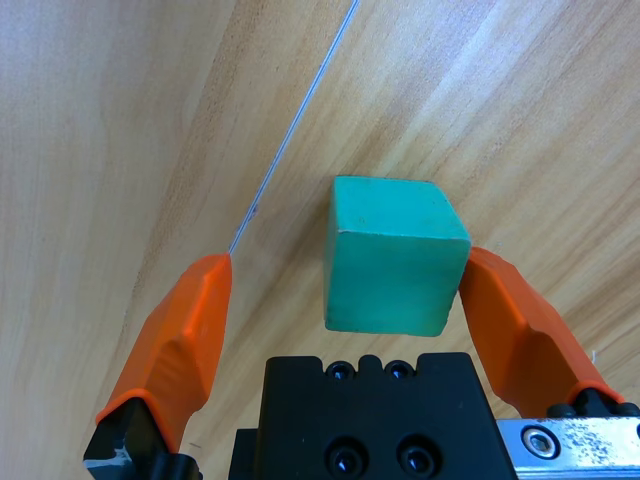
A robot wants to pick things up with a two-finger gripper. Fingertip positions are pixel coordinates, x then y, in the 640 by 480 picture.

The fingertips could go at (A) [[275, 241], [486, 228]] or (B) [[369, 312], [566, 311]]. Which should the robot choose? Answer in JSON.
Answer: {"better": "A", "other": "slips"}

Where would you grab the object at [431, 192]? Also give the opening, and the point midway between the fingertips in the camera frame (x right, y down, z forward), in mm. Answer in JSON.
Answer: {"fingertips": [[272, 225], [486, 255]], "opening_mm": 83, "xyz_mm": [24, -1, 149]}

